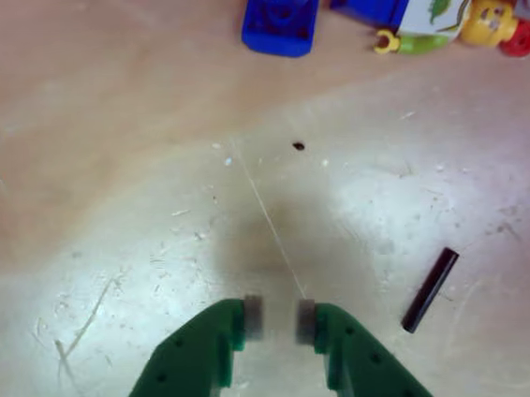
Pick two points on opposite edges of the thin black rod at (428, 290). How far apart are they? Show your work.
True span: about 4.0 cm
Endpoints: (406, 329), (452, 250)
Span in the image = sqrt((452 - 406)^2 + (329 - 250)^2) = 91 px
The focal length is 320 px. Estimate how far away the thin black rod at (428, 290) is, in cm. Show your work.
Distance = focal length * true span / span in the image = 320 * 4.0 / 91 = 14.1 cm
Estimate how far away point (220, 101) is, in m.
0.135
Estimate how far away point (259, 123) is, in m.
0.135
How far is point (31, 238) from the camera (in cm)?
14.5
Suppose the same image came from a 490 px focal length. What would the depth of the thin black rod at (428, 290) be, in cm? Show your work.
Distance = focal length * true span / span in the image = 490 * 4.0 / 91 = 21.5 cm
